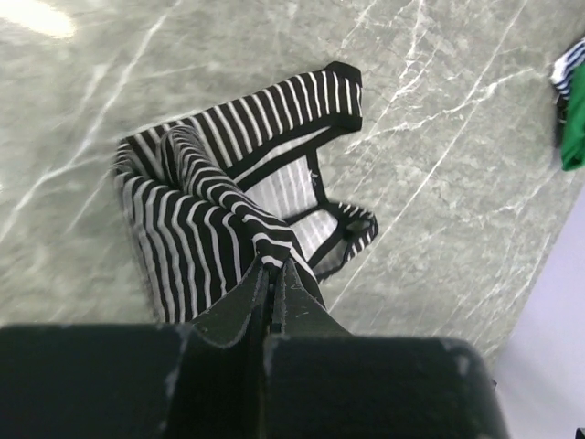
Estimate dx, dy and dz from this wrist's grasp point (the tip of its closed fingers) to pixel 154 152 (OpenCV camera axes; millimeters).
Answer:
(-85, -64, 87)

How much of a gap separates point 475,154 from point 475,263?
0.570 feet

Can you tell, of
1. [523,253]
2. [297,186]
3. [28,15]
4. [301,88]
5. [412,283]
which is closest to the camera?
[28,15]

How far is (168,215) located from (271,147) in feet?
0.39

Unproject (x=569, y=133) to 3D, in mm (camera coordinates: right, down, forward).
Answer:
(383, -122, 486)

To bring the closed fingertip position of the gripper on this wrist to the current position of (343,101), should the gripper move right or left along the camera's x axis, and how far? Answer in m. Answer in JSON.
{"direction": "right", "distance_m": 0.050}

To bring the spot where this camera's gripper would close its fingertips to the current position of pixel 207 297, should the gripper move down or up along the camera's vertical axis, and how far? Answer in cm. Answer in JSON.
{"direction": "down", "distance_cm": 2.1}

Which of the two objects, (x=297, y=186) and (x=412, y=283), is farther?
(x=412, y=283)

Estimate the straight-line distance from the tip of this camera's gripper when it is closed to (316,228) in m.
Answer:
0.18

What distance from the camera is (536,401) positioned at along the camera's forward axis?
0.65 metres

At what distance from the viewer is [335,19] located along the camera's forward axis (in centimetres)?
28.3

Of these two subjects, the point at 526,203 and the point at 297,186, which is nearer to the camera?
the point at 297,186

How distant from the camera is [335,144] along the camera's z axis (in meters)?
0.32

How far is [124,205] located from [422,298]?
392mm

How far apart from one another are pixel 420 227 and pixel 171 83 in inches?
12.45

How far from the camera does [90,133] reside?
8.80 inches

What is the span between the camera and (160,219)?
19.8 centimetres

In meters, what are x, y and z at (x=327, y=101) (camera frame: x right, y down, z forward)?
(0.030, -0.099, 0.294)

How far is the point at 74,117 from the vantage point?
217 millimetres

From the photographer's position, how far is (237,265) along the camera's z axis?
0.16 m

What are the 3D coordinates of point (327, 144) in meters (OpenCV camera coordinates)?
(0.032, -0.069, 0.318)

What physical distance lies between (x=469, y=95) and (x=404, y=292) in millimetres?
242

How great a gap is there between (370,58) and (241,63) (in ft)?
0.40

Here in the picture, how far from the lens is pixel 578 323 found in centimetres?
61.4

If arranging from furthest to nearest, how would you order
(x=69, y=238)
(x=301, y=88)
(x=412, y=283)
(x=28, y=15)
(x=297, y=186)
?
(x=412, y=283) > (x=297, y=186) > (x=301, y=88) > (x=69, y=238) > (x=28, y=15)

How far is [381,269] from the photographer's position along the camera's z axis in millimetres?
413

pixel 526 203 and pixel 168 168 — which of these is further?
pixel 526 203
